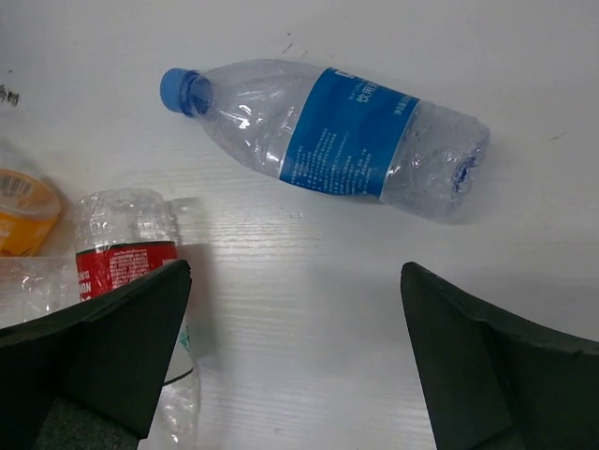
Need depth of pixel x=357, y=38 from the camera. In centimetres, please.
26.5 cm
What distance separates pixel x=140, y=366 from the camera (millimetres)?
108 mm
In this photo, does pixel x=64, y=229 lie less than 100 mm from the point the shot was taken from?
No
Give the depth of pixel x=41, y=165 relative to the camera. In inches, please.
12.2 in
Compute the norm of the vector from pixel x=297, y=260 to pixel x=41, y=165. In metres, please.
0.236 m
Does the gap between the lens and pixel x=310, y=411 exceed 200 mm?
Yes
